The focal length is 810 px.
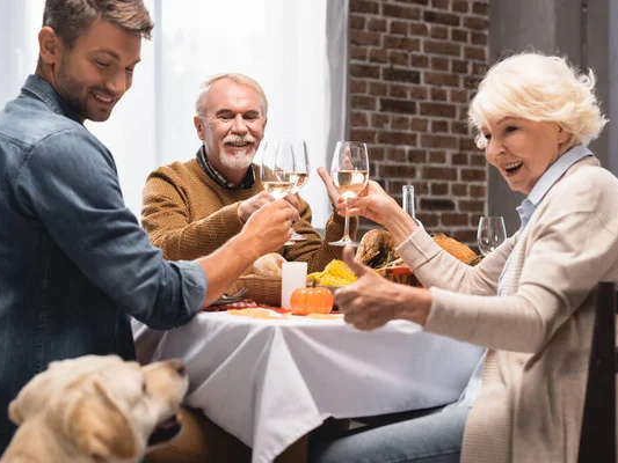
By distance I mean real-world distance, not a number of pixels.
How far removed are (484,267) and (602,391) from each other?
0.62 m

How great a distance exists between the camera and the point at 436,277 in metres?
1.89

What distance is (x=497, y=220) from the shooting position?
2186 mm

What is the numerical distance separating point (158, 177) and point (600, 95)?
2.46 meters

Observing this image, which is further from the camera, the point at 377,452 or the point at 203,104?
the point at 203,104

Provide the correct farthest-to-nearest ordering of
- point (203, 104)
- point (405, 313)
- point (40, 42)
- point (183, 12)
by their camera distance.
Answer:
point (183, 12) > point (203, 104) > point (40, 42) > point (405, 313)

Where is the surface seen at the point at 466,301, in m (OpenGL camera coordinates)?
(0.26, -0.12, -1.35)

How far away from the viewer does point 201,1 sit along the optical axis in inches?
149

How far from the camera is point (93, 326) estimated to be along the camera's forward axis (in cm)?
150

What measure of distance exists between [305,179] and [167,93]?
6.68 ft

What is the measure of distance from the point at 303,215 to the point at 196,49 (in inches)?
50.3

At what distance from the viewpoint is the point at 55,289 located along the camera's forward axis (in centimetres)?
146

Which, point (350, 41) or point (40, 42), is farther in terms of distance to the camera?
point (350, 41)

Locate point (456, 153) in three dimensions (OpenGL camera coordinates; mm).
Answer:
(813, 432, -4458)

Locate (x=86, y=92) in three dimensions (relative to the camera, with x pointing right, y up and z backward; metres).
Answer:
(-0.45, 0.29, -1.64)

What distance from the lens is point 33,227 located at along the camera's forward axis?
1.45m

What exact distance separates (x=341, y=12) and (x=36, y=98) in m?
2.74

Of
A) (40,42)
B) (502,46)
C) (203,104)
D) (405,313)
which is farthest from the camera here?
(502,46)

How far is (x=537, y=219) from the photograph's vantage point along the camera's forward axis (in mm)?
1495

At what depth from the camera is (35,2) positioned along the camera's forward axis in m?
3.46

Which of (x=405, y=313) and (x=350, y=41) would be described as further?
(x=350, y=41)

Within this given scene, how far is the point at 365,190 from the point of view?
2.03 metres

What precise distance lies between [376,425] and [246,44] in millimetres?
2577
